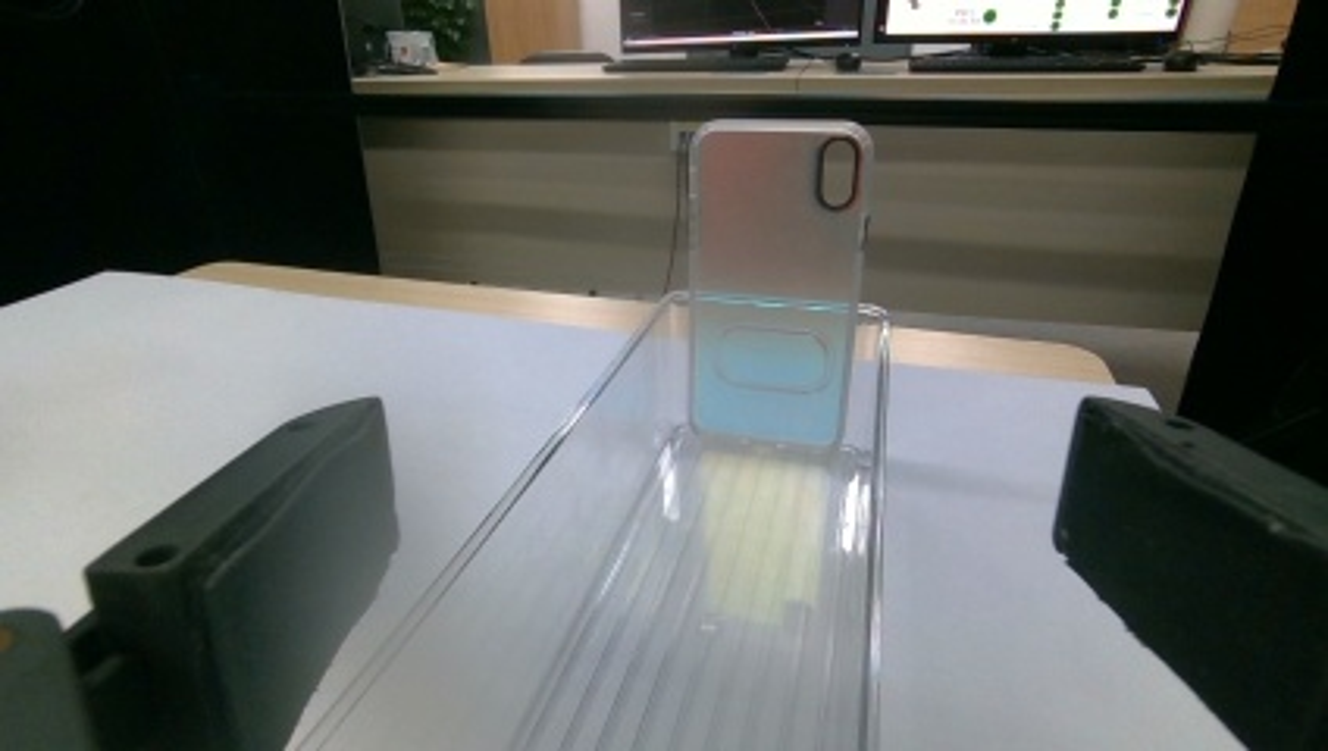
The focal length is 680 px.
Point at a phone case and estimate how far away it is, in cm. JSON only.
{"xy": [778, 201], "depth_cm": 28.3}
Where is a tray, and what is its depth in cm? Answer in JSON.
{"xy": [646, 618], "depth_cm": 23.9}
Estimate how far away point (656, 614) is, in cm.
24.0
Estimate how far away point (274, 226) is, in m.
1.259
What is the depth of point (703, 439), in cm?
33.3
